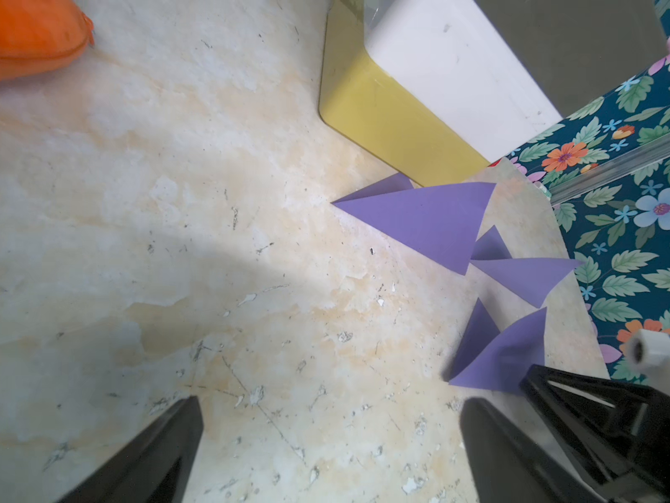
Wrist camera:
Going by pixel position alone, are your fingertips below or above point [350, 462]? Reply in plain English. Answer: The fingertips appear above point [350, 462] in the photo.
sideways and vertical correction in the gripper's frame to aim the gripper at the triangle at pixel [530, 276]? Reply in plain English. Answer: Go 271 mm right and 119 mm down.
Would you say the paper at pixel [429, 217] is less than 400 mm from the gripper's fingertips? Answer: yes
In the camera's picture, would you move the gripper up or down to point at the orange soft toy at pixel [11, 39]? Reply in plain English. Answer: It's up.
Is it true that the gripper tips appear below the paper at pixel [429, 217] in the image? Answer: Yes.
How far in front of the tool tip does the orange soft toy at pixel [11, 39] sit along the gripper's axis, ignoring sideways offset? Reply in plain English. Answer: Approx. 89 mm.
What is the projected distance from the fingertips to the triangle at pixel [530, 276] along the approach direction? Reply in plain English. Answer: Close to 276 mm.
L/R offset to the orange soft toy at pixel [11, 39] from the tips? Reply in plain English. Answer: Close to 145 mm left.
